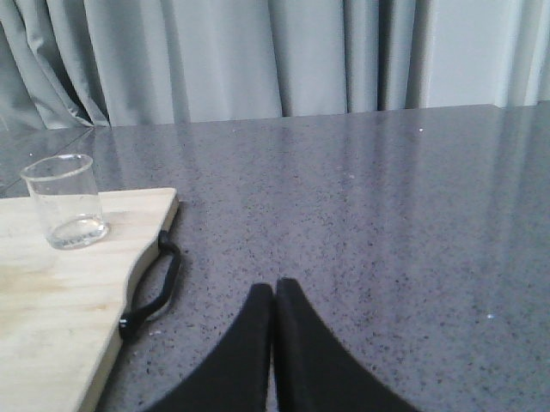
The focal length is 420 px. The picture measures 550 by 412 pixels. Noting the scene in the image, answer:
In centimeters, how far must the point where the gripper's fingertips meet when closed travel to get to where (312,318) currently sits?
2.7

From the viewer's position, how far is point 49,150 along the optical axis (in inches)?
23.85

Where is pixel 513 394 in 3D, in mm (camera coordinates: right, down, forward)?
(112, 94, 202)

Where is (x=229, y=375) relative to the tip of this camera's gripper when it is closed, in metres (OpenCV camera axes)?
(-0.009, -0.002, -0.046)

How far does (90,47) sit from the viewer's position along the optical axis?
26.27 inches

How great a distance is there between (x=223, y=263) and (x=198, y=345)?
3.31 inches

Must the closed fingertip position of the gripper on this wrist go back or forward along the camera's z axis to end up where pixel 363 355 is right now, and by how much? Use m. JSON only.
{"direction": "forward", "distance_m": 0.112}

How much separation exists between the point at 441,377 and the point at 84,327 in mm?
192

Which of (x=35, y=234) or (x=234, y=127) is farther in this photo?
(x=234, y=127)

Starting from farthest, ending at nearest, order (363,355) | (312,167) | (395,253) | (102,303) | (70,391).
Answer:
(312,167), (395,253), (102,303), (363,355), (70,391)

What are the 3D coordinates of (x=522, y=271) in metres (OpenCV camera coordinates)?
(0.166, 0.051, 0.290)

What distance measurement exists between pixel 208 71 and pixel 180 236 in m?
0.42

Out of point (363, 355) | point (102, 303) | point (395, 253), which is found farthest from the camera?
point (395, 253)

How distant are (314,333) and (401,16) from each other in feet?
2.19

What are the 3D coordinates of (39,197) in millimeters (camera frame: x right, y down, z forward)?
(-168, 0, 298)

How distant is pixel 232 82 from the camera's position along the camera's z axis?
689mm

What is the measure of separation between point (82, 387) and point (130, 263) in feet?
0.35

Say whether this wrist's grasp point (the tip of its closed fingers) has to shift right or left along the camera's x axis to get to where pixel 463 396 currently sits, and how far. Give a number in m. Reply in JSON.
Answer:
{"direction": "right", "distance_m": 0.088}

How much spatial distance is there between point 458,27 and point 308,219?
471 mm

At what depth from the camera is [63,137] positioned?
0.66m

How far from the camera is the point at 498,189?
412mm

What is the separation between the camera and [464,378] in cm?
21.2

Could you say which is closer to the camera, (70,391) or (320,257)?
(70,391)

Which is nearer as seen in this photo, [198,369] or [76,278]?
[198,369]

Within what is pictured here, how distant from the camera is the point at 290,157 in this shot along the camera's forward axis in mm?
531

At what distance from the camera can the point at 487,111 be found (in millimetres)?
671

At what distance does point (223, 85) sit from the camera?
69.3 centimetres
